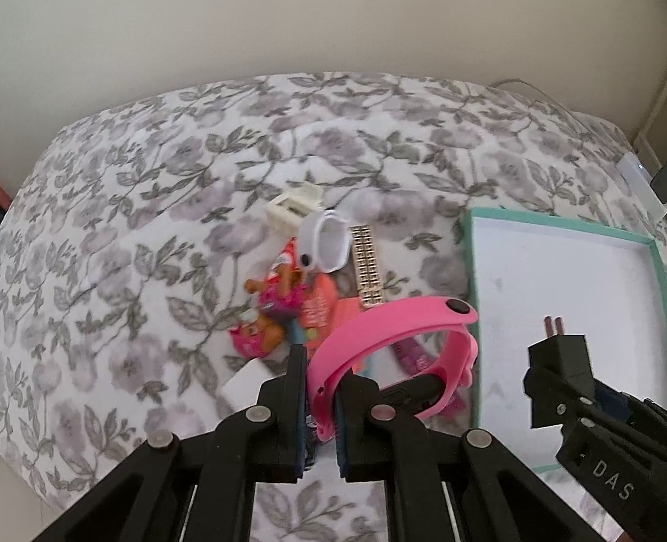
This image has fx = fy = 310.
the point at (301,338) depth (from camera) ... 244 mm.
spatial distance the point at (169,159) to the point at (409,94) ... 361 mm.
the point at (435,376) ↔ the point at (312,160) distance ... 290 mm.
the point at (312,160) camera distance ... 339 mm.
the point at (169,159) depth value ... 382 mm.
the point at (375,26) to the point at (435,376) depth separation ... 274 mm.
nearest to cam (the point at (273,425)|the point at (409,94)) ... The point at (273,425).
